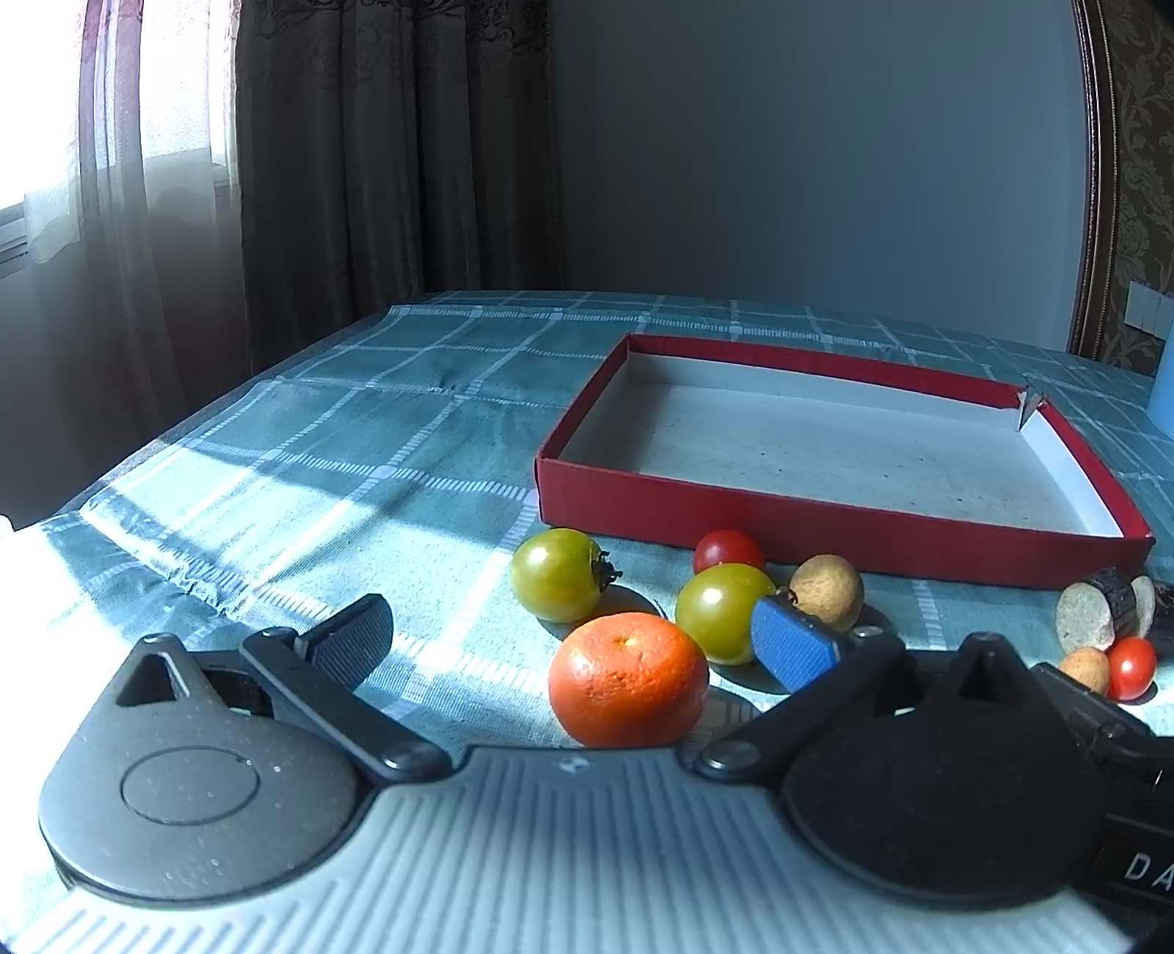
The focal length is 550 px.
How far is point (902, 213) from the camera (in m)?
0.906
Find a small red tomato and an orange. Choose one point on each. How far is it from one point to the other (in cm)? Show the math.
Small red tomato: pixel (723, 544), depth: about 19.6 cm
Orange: pixel (629, 677), depth: about 13.2 cm
Difference across the image: about 4.8 cm
Depth difference = 19.6 - 13.2 = 6.4 cm
Total distance = sqrt(difference across the image^2 + depth difference^2) = sqrt(4.8^2 + 6.4^2) = 8.0 cm
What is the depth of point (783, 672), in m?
0.114
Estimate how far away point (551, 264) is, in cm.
132.4
